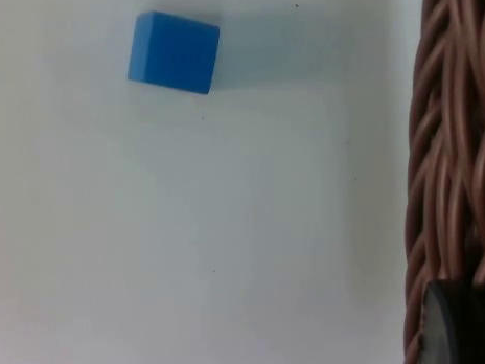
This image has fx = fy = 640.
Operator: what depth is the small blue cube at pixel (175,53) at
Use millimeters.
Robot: About 261 mm from the camera.
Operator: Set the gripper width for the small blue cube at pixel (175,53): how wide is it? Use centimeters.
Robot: roughly 3.5 cm
